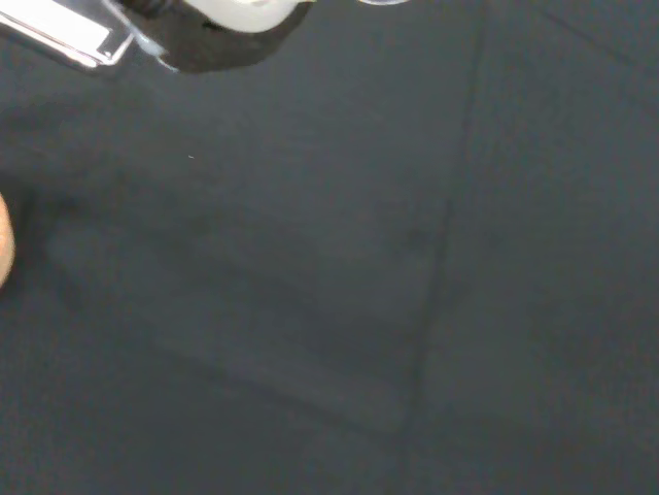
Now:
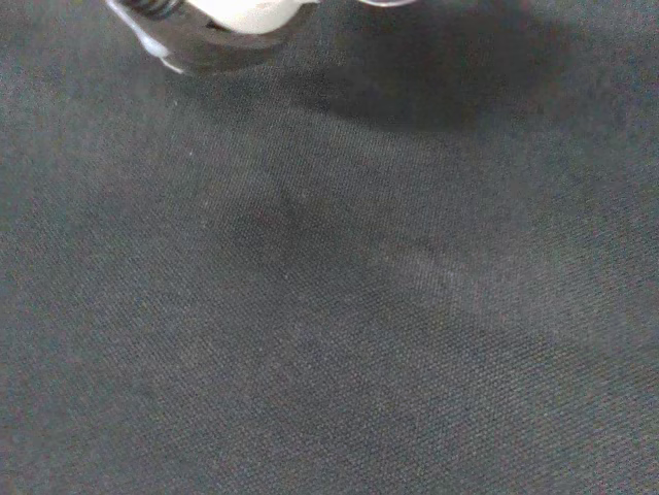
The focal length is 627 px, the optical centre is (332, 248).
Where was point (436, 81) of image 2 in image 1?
[283, 284]
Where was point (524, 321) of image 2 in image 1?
[298, 391]
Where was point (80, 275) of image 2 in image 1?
[128, 349]
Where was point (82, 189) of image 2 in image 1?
[129, 308]
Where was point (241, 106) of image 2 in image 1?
[201, 280]
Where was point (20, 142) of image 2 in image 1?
[100, 280]
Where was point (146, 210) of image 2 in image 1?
[157, 323]
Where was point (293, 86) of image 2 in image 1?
[225, 274]
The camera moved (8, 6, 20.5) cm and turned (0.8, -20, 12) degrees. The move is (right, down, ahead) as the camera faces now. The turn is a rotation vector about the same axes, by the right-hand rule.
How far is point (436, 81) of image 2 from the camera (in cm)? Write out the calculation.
In image 1: (283, 284)
Lens distortion: small
Corrected for the turn = (283, 284) rotated by (-0.8, 20, -12) degrees = (515, 280)
Shift in y = 280 - 81 = 199 px
Pixels from centre = 280 - 248 = 32 px
Depth = (focal length · move down - pixels from centre · move ahead) / shift = (627 · 6 - 32 · 20.5) / 199 = (3762 - 656) / 199 = 3106 / 199 = 15.6 cm
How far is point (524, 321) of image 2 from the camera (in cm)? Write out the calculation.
In image 1: (298, 391)
Lens distortion: small
Corrected for the turn = (298, 391) rotated by (-0.8, 20, -12) degrees = (555, 388)
Shift in y = 388 - 321 = 67 px
Pixels from centre = 388 - 248 = 140 px
Depth = (focal length · move down - pixels from centre · move ahead) / shift = (627 · 6 - 140 · 20.5) / 67 = (3762 - 2870) / 67 = 892 / 67 = 13.3 cm
